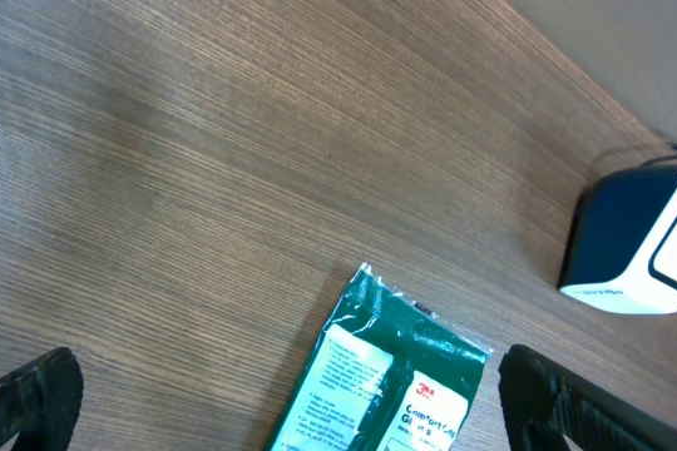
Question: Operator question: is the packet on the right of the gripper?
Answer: Yes

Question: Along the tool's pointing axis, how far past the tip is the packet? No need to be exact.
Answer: 13 centimeters

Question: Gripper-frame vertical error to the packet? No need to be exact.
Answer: 14 centimeters down

